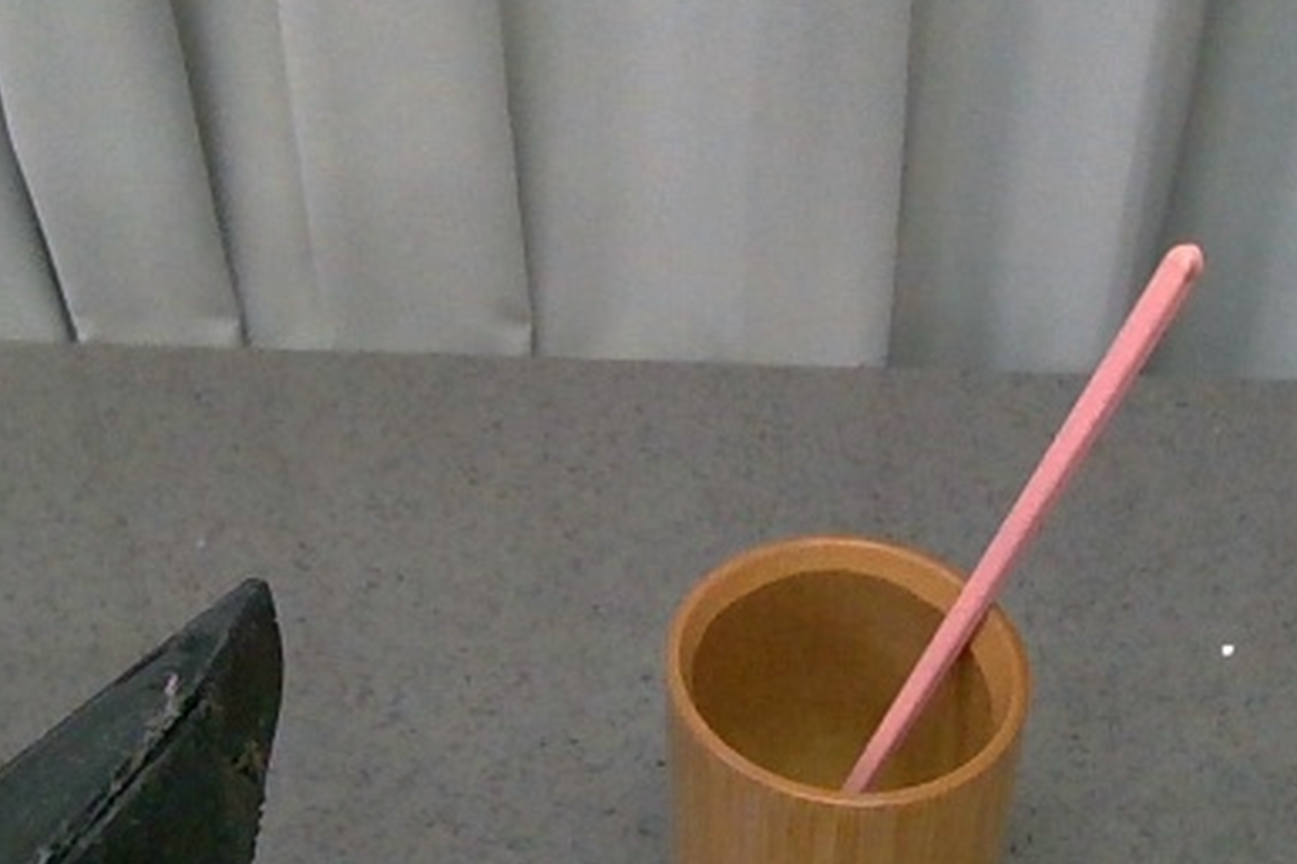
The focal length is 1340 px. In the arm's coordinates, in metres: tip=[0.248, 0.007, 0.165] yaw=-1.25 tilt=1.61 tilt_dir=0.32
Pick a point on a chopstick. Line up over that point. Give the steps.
Chopstick: at (1026, 502)
Going straight down, the gripper lands: below the image
Gap right in the image ≈ 0.064 m
Gap up in the image ≈ 0.171 m
Image right, in the arm's axes = (cos(yaw), sin(yaw)) = (cos(-1.25), sin(-1.25)) = (0.315, -0.949)
Image up, in the arm's axes = (-sin(yaw), cos(yaw)) = (0.949, 0.315)
Move = gap right × image right + gap up × image up = 0.064 × (0.315, -0.949) + 0.171 × (0.949, 0.315) = (0.182, -0.007) m
Target = tip + move = (0.248, 0.007) + (0.182, -0.007) = (0.430, 0.000) m
Length of the move = √(0.182² + (-0.007)²) = 0.182 m
Lined up before moving (within 0.02 m)? 0.182 ≥ 0.02, so no
